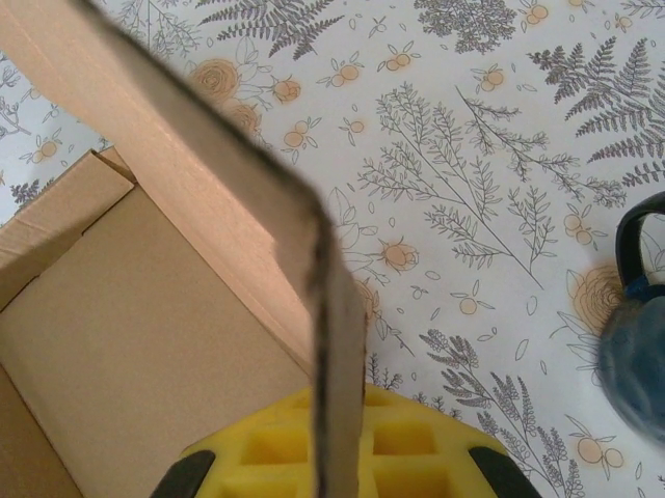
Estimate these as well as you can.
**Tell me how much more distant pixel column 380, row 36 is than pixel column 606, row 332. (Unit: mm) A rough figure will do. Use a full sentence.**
The front-to-back separation from pixel column 606, row 332 back to pixel column 380, row 36 is 79 millimeters.

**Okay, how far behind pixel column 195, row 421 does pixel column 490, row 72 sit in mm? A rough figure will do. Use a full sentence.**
Taking pixel column 195, row 421 as the reference, pixel column 490, row 72 is farther away by 36 millimeters.

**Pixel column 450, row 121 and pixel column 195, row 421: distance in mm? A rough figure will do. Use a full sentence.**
The estimated distance from pixel column 195, row 421 to pixel column 450, row 121 is 236 millimeters.

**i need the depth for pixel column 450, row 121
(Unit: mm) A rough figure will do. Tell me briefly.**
The scene depth at pixel column 450, row 121 is 257 millimeters.

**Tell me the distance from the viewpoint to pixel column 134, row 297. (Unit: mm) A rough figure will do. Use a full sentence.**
Pixel column 134, row 297 lies at roughly 251 millimeters from the camera.

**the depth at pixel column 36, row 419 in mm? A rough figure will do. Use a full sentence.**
Pixel column 36, row 419 lies at roughly 239 millimeters from the camera.

